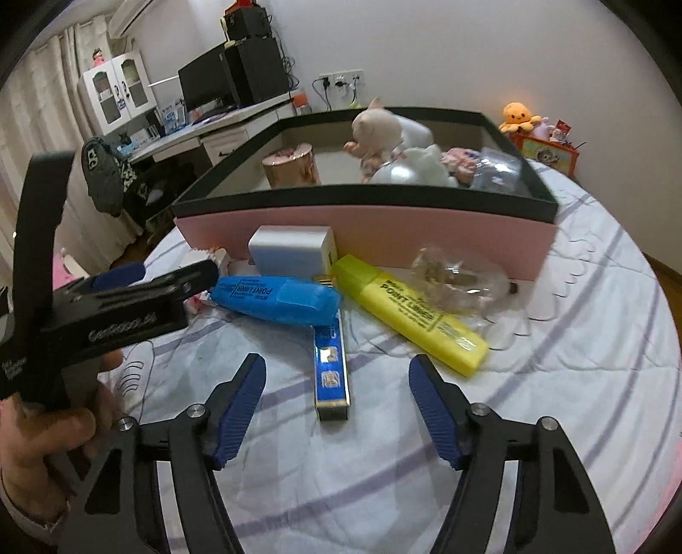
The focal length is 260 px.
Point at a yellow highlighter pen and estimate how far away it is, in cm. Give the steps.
Position in the image: (409, 315)
Endpoints: (396, 331), (420, 295)
Apparent size = √((420 − 396)² + (331 − 295)²) = 43 px
Actual size ≈ 2.3 cm
Depth = focal length × actual size ÷ apparent size = 260 × 2.3 ÷ 43 = 13.9 cm
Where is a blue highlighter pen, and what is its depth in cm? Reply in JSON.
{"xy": [277, 298], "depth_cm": 13.1}
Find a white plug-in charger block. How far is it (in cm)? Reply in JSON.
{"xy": [292, 252], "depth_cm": 14.8}
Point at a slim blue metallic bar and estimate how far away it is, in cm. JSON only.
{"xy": [331, 375], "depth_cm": 11.0}
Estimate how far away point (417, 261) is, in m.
0.138
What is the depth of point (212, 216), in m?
0.172
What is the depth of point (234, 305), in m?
0.153
